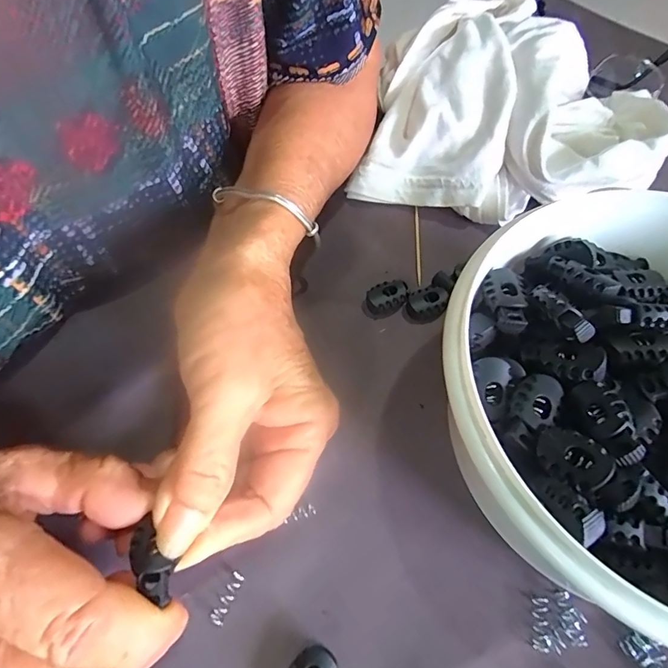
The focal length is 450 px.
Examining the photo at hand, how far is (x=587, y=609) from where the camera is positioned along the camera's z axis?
0.172 meters

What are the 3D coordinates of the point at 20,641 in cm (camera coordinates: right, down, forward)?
(-8.2, 8.0, 12.8)

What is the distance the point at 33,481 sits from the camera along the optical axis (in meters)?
0.161

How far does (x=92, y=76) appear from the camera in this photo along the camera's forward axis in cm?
17.8

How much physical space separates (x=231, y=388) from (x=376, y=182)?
178 millimetres

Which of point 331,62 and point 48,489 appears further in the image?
point 331,62

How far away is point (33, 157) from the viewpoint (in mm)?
183

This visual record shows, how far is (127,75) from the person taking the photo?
0.183 metres

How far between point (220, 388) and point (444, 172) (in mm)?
194

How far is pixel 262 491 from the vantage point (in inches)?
6.89

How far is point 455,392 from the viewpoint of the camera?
0.493 feet

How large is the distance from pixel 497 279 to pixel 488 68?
16.5cm

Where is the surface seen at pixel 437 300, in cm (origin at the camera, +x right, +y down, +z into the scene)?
(5.7, -1.9, 24.1)

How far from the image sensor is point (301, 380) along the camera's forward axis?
0.177m

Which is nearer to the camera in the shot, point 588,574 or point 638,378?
point 588,574

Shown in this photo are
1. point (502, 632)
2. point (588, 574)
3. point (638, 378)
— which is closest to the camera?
point (588, 574)

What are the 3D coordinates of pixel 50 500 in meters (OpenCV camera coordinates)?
(-0.094, 0.055, 0.161)

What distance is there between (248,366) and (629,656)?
178mm

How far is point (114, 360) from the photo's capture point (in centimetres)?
23.6

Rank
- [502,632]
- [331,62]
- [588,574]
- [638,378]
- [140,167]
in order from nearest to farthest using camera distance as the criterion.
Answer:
[588,574] → [638,378] → [502,632] → [140,167] → [331,62]

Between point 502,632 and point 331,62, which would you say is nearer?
point 502,632

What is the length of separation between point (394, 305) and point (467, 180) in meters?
0.092

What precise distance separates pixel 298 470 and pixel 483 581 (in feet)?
0.290
